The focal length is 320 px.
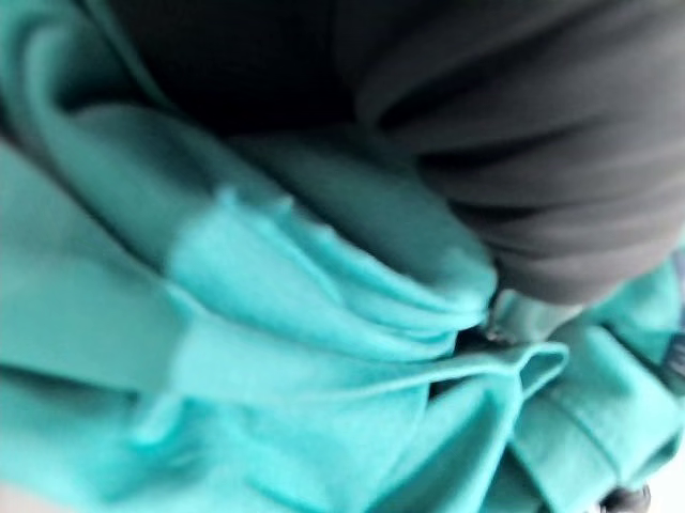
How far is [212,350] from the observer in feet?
0.230

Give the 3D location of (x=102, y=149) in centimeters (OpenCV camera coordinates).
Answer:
(-5.1, -2.4, 6.7)

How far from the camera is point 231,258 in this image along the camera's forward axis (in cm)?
7.0

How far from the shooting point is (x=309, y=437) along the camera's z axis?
0.278 ft

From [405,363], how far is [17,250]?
0.089 m

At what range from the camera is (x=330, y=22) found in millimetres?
75

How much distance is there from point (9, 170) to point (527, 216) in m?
0.115

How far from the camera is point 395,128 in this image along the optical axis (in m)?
0.076

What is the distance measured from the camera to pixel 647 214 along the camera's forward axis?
0.258 ft

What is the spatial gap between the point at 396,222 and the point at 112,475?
0.094 metres

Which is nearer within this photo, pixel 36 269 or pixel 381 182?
pixel 36 269

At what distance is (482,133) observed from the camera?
6.8 centimetres

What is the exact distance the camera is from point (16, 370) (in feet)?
0.224

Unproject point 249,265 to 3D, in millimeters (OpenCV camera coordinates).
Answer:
(-23, 0, 72)

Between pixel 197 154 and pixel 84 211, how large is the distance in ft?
0.088

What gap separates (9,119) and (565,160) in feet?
0.402

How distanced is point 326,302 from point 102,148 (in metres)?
0.058

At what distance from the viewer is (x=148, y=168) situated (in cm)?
6.7

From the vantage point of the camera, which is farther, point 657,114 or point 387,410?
point 387,410

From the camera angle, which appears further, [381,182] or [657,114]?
[381,182]

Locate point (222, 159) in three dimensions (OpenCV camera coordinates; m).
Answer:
(-0.030, -0.025, 0.074)
